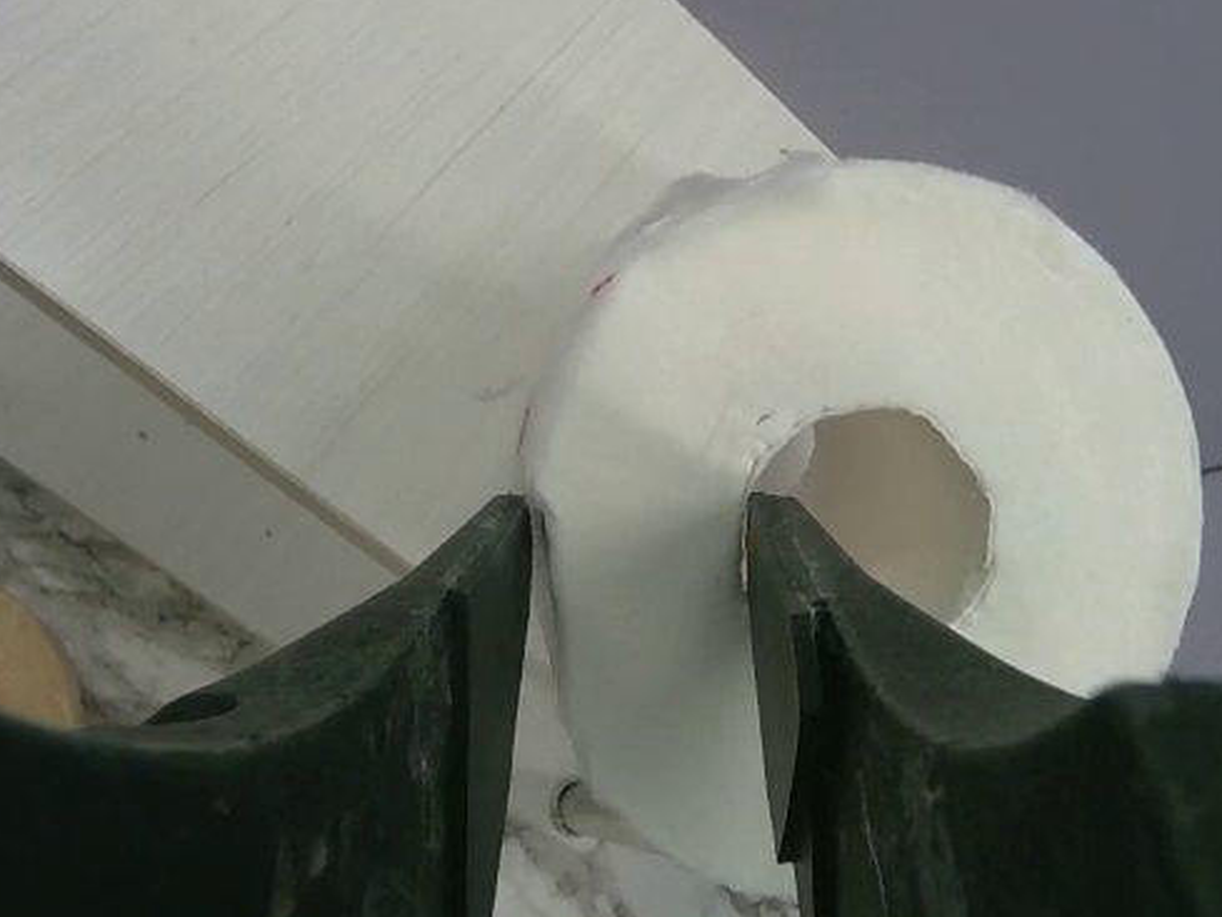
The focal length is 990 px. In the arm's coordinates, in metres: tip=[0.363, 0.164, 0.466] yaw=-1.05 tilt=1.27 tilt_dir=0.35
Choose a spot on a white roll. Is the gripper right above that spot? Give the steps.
White roll: pixel (1055, 386)
Going straight down, the gripper lands at: (639, 509)
Gap right in the image ~ 0.049 m
Gap up in the image ~ 0.016 m
Image right, in the arm's axes = (cos(yaw), sin(yaw)) = (cos(-1.05), sin(-1.05)) = (0.498, -0.867)
Image up, in the arm's axes = (-sin(yaw), cos(yaw)) = (0.867, 0.498)
Move = gap right * image right + gap up * image up = 0.049 * (0.498, -0.867) + 0.016 * (0.867, 0.498) = (0.038, -0.035) m
Target = tip + move = (0.363, 0.164) + (0.038, -0.035) = (0.401, 0.129) m
Length of the move = sqrt(0.038**2 + (-0.035)**2) = 0.052 m
Lined up (within 0.02 m)? 0.052 >= 0.02, so no
